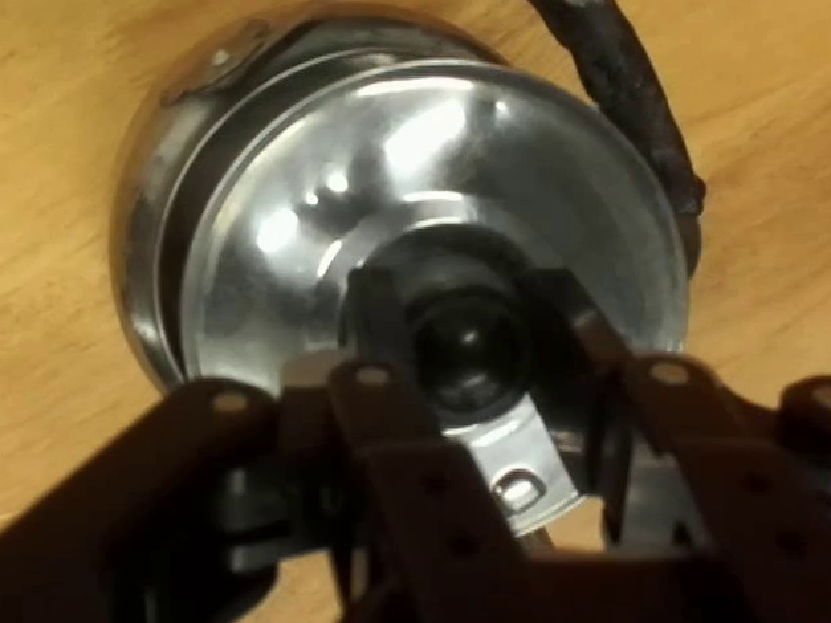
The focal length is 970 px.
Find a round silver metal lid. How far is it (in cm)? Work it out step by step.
Location: (436, 146)
Endpoints: (190, 241), (662, 193)
Apparent size = sqrt((662 - 190)^2 + (241 - 193)^2) = 474 px
Real size ≈ 8.6 cm
Distance = focal length * real size / apparent size = 970 * 8.6 / 474 = 17.6 cm
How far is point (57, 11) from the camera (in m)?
0.250
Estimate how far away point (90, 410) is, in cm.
27.9
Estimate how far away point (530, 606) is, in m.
0.078
